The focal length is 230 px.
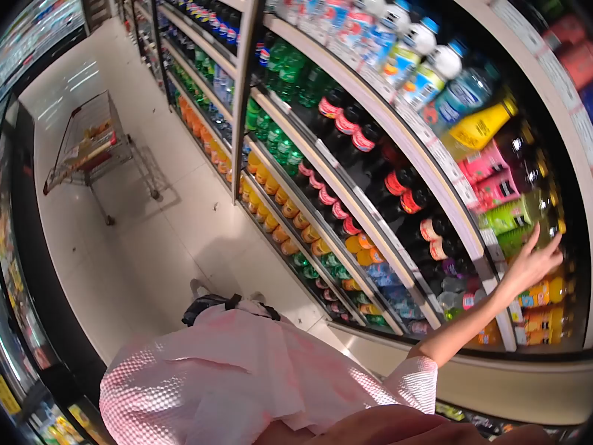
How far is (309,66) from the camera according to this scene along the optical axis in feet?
1.886

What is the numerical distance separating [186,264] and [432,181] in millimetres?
1702

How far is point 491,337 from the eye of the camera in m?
0.486

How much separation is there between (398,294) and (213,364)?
831mm

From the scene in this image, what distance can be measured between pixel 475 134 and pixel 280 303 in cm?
168.3

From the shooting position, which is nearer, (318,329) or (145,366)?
(145,366)

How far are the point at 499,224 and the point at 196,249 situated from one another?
5.915 ft

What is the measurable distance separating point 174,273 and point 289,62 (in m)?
1.571

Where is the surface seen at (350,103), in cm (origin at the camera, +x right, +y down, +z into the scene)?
(14.0, -31.0, 52.5)

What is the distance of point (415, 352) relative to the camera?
41.3 cm

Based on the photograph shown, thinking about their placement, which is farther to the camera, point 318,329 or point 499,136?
point 318,329

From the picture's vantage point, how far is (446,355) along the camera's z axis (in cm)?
34.5

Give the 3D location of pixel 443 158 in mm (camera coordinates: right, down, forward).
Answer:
(288, -127, 366)

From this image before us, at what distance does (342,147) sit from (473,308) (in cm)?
62.4

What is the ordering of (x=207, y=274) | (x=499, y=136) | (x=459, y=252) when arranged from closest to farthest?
1. (x=499, y=136)
2. (x=459, y=252)
3. (x=207, y=274)

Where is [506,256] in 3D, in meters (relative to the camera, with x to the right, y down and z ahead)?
(0.465, 0.074, 0.337)

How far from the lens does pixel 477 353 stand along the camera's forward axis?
20.01 inches

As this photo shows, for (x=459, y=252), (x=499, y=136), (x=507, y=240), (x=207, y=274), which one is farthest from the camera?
(x=207, y=274)

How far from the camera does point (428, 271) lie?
24.98 inches

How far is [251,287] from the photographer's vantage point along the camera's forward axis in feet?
5.570

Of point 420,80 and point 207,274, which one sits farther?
point 207,274

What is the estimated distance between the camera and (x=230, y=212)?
5.937 feet

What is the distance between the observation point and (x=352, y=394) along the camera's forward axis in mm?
239
